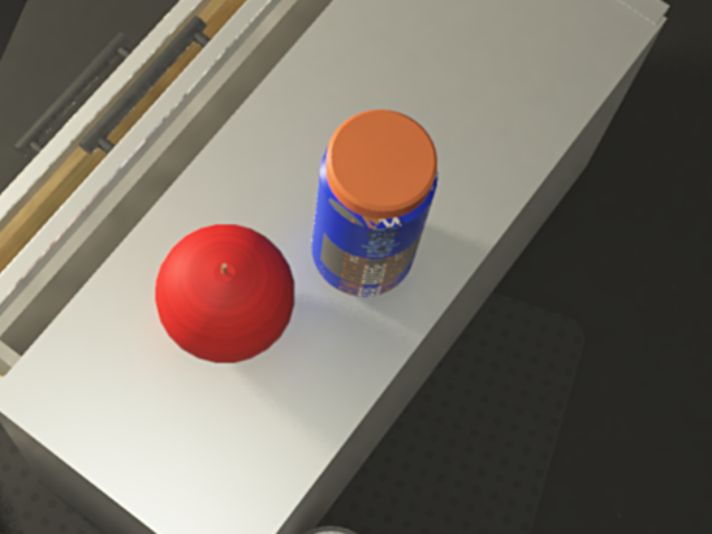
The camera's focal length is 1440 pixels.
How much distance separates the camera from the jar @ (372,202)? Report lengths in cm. 71.9
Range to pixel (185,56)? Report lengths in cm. 107.2
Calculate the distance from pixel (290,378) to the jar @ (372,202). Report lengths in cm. 15.1
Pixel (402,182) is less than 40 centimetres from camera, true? no
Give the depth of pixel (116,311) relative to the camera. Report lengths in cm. 83.2
